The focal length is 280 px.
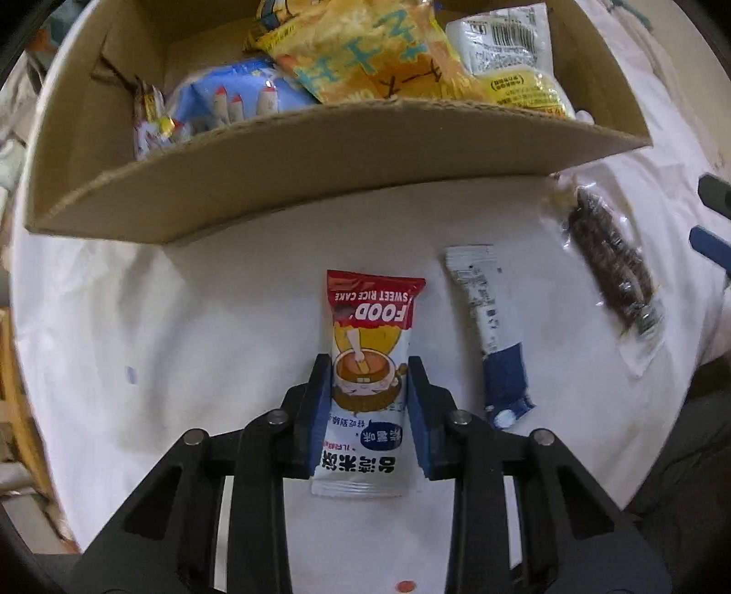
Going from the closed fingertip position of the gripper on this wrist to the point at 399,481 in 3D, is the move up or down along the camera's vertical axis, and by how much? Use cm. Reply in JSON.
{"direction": "down", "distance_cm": 4.9}

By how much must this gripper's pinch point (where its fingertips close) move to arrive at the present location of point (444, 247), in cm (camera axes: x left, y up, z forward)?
(-3.8, 5.7, 0.3)

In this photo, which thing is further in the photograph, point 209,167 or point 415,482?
point 415,482

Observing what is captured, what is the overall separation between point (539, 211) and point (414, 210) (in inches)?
3.24

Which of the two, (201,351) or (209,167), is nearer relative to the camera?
(209,167)

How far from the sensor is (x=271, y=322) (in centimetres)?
12.1

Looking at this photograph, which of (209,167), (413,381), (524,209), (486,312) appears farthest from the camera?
(524,209)

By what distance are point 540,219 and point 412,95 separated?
10.8 centimetres

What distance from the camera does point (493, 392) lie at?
110 millimetres

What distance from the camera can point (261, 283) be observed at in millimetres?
124

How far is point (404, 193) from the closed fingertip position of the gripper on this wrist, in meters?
0.087

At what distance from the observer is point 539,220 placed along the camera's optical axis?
0.465ft

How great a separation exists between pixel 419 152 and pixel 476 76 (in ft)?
0.194

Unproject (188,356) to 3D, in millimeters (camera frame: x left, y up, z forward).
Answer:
(87, -31, 115)

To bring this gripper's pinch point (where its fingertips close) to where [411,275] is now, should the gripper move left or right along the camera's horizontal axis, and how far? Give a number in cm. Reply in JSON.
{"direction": "right", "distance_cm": 2.1}

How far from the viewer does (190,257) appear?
0.403 feet

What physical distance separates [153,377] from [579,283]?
0.810 feet

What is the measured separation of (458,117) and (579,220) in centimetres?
14.0

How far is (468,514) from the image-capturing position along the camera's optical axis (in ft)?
0.140

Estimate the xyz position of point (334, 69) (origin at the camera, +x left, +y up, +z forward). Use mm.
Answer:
(12, 84, 81)

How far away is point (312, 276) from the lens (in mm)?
126

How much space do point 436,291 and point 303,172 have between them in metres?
0.079

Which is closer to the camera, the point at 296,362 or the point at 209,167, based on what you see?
the point at 209,167

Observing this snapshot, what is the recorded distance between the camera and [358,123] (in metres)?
0.060

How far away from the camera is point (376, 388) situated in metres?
0.108

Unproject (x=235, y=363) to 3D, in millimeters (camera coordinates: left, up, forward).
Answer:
(61, -32, 116)

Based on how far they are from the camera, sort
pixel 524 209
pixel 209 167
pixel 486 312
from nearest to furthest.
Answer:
1. pixel 209 167
2. pixel 486 312
3. pixel 524 209
